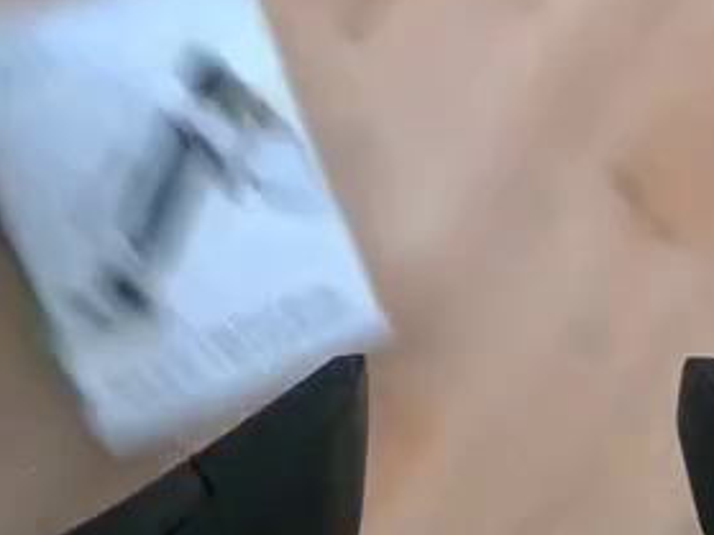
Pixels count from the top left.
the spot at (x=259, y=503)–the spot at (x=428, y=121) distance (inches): 8.8
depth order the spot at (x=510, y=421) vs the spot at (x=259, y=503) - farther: spot at (x=510, y=421)
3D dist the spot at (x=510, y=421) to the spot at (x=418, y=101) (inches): 4.4
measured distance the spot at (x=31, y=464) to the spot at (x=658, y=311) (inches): 8.2
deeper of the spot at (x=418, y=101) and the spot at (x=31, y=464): spot at (x=418, y=101)
